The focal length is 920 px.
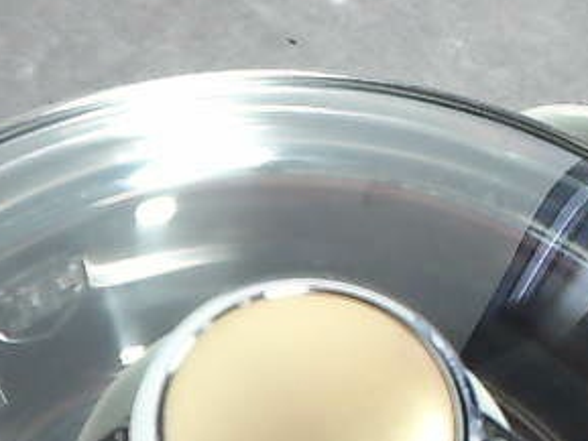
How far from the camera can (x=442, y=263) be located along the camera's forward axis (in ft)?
0.700

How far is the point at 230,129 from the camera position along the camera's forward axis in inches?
8.62

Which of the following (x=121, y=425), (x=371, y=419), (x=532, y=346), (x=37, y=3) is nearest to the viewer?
(x=371, y=419)

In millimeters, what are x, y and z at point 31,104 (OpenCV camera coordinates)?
(-117, -52, 419)

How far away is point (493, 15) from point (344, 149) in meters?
0.282

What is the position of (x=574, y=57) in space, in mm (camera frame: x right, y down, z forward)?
(137, -79, 453)

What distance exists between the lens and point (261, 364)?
125 mm

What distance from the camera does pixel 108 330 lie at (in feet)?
0.747

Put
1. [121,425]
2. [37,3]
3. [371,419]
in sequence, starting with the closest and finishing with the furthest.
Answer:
[371,419] → [121,425] → [37,3]

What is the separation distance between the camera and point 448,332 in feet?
0.702

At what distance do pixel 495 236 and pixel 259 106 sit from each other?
6.3cm

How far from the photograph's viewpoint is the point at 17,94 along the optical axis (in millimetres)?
422

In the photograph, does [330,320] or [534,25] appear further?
[534,25]

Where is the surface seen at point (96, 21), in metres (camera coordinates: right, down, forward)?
(-0.096, -0.097, 0.455)

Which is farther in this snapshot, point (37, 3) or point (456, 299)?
point (37, 3)

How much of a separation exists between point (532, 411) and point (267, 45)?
0.921ft

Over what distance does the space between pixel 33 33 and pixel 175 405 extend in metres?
0.362

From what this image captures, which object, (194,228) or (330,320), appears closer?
(330,320)

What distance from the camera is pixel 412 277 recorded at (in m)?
0.214

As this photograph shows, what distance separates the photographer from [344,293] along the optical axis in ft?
0.435

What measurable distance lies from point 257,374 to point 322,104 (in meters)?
0.107

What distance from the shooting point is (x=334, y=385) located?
0.122 meters

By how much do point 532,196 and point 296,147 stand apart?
0.181 feet
